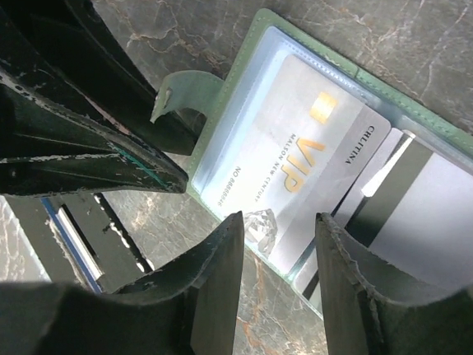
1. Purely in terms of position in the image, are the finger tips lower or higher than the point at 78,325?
higher
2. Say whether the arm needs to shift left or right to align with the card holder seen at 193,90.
left
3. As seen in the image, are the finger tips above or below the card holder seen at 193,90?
below
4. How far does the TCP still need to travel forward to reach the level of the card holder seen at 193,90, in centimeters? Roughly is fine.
6
